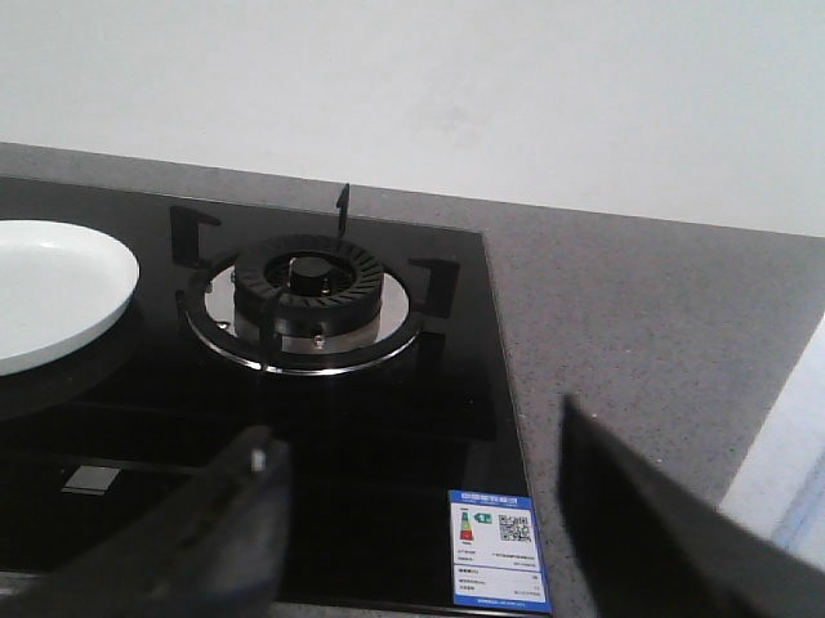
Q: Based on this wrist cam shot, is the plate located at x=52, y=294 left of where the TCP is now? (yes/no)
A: yes
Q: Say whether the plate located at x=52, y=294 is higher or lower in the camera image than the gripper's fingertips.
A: higher
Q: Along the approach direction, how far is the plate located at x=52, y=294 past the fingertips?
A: roughly 31.8 centimeters
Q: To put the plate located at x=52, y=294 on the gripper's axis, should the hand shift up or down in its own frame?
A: down
